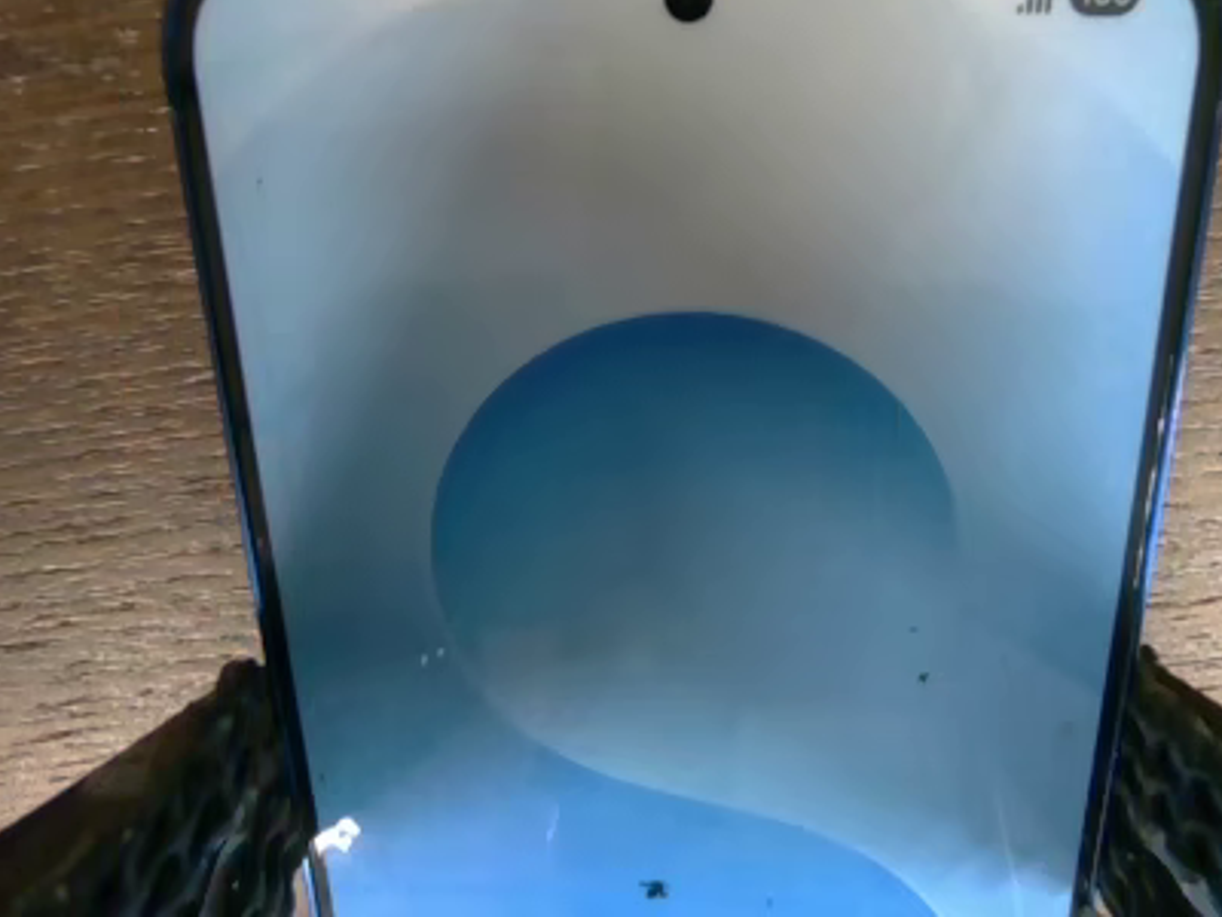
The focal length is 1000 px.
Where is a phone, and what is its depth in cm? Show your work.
Location: (701, 203)
Edges: (227, 415), (1171, 415)
Size in pixels = 1171 - 227 = 944 px
Actual size ~ 7.2 cm
Depth = focal length * actual size / size in pixels = 1000 * 7.2 / 944 = 7.6 cm
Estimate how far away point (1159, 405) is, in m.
0.075
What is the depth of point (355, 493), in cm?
7.7
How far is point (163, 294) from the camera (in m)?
0.087
